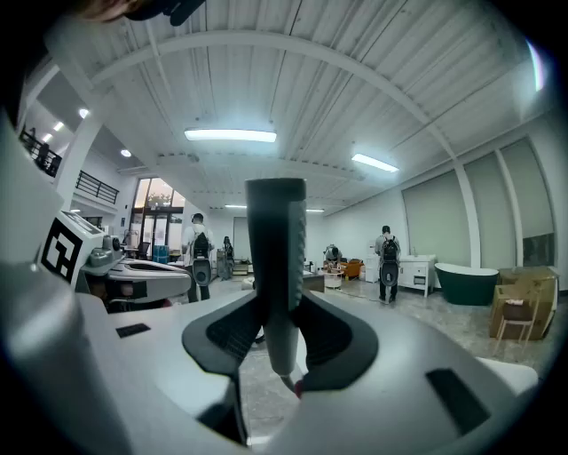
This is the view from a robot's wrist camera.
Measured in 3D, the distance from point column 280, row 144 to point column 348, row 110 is 1.2 metres.
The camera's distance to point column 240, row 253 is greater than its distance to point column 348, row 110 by 4.5 metres.
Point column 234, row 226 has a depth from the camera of 6.0 metres.
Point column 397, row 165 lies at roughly 2.5 metres from the camera.
